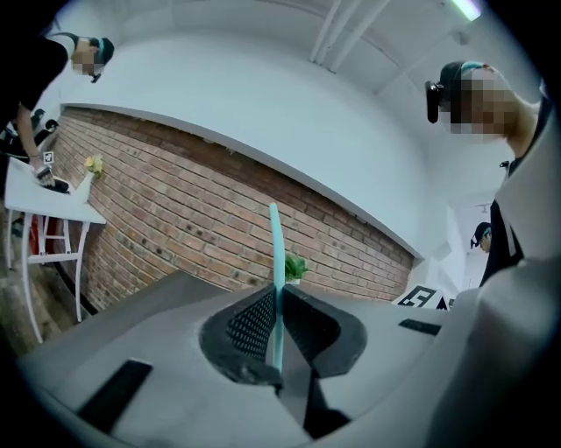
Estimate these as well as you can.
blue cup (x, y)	Can't see any blue cup.
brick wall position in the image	(174,219)
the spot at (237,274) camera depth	0.632 meters.
